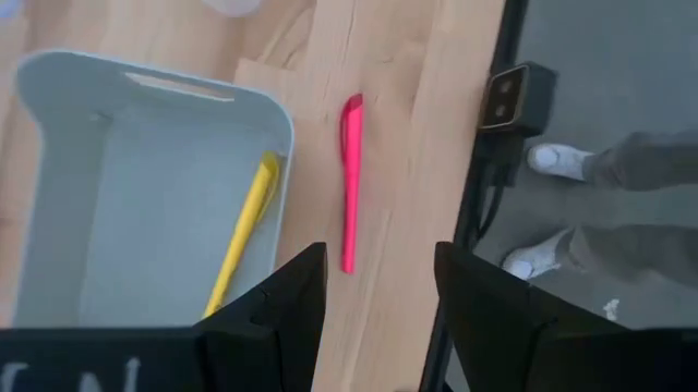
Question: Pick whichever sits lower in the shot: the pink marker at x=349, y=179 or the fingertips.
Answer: The fingertips

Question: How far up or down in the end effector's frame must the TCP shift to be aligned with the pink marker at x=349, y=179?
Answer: 1.0 inches down

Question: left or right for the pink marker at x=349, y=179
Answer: Left

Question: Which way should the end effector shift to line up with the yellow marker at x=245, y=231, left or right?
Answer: Left

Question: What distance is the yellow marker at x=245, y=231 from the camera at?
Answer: About 10.2 inches

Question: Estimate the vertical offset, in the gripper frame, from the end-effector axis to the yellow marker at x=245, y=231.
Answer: 2.2 inches down

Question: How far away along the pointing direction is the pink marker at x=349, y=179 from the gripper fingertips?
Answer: About 6.7 inches

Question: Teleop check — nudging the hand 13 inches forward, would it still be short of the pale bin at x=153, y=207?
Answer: No

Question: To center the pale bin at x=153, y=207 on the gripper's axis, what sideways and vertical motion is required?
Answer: 6.1 inches left, 1.5 inches down

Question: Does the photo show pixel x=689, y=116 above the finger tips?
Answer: Yes

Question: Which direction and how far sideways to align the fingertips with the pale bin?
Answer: 6.1 inches left

